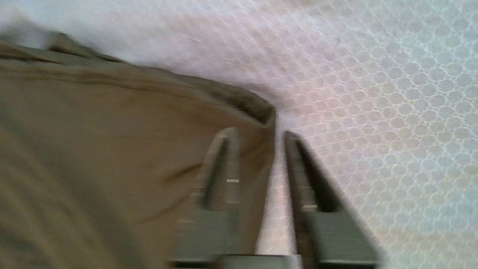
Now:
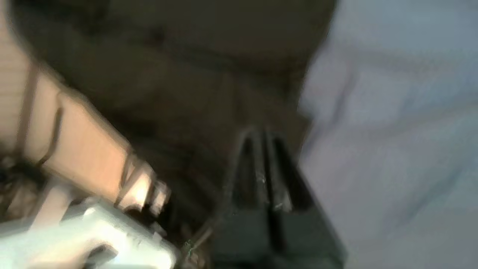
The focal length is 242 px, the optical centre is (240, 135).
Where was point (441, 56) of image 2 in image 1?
out of view
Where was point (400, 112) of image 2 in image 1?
out of view
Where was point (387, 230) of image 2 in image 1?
out of view
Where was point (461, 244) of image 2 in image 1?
out of view
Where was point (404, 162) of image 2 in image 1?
out of view
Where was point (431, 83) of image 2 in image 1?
out of view
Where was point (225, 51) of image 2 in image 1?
out of view
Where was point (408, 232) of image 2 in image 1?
out of view
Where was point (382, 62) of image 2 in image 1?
out of view
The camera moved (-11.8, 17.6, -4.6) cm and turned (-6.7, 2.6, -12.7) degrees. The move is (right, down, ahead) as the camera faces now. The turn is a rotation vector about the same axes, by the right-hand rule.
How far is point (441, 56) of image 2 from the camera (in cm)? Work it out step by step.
Same point in image 1: out of view, so can't triangulate
Depth by eye ≈ 21.0 cm
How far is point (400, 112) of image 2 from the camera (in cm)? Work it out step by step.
Same point in image 1: out of view, so can't triangulate
Depth by eye ≈ 20.6 cm
